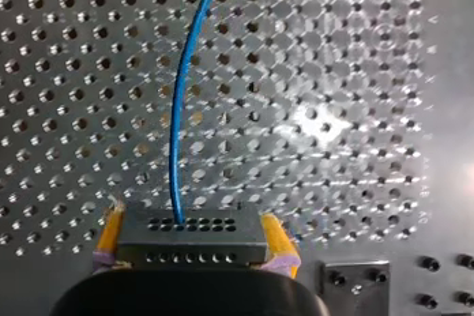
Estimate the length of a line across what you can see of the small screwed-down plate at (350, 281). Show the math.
True size ≈ 5.3 cm
Edges: (315, 288), (388, 288)
Apparent size = 388 - 315 = 73 px
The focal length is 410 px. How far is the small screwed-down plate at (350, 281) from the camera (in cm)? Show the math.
Depth = focal length × true size / apparent size = 410 × 5.3 / 73 = 29.8 cm
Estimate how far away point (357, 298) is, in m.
0.30
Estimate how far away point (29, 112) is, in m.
0.28
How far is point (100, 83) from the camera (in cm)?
27.7
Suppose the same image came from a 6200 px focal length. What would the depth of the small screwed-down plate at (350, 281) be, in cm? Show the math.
Depth = focal length × true size / apparent size = 6200 × 5.3 / 73 = 450.1 cm
